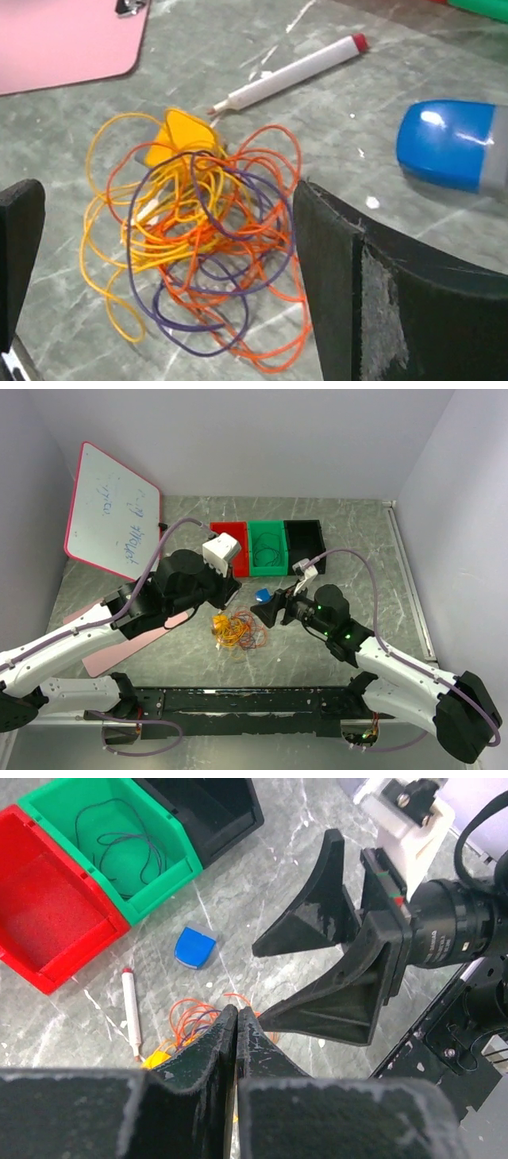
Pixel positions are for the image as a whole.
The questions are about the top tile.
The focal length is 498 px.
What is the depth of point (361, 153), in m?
0.29
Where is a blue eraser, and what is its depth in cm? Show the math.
Position in the image: (456, 143)
Edge pixels: (447, 186), (462, 101)
Apparent span = sqrt((462 - 447)^2 + (186 - 101)^2) = 86 px
Real span: about 4.5 cm
Depth = focal length * real span / apparent span = 498 * 4.5 / 86 = 26.1 cm
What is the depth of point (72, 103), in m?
0.42
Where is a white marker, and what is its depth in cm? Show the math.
Position in the image: (288, 73)
Edge pixels: (209, 114), (366, 39)
Apparent span = sqrt((366 - 209)^2 + (114 - 39)^2) = 174 px
Real span: about 11.1 cm
Depth = focal length * real span / apparent span = 498 * 11.1 / 174 = 31.8 cm
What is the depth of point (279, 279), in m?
0.28
